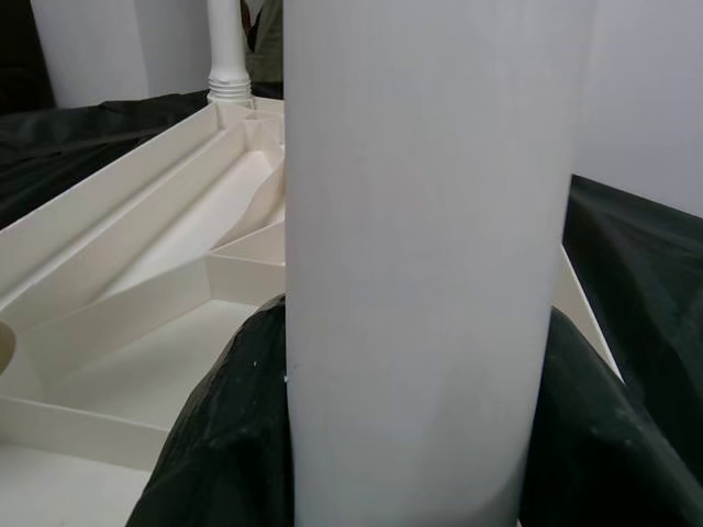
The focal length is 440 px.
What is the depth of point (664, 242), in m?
0.44
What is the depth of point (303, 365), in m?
0.06
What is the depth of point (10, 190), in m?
0.41
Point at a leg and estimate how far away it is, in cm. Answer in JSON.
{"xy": [430, 219], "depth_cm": 5.3}
